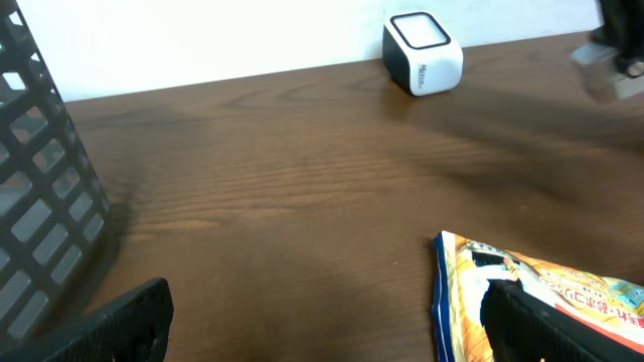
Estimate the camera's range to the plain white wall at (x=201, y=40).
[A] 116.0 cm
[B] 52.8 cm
[B] 52.8 cm
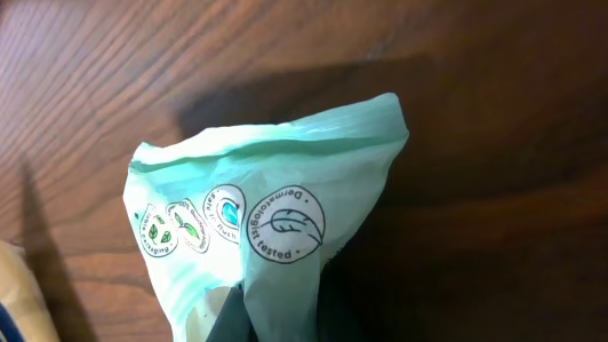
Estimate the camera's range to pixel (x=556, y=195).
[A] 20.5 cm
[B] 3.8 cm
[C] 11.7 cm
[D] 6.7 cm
[D] 6.7 cm
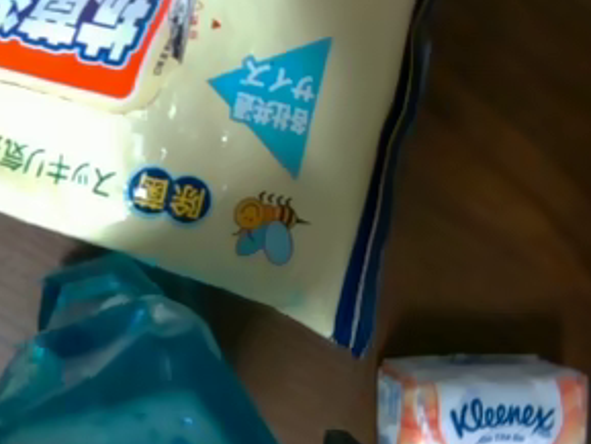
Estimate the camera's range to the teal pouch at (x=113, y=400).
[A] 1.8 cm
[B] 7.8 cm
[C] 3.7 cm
[B] 7.8 cm
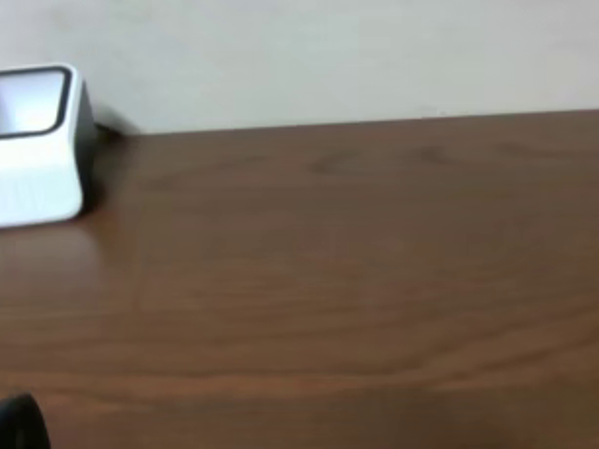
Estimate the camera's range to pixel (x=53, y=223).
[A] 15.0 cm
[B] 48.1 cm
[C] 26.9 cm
[B] 48.1 cm
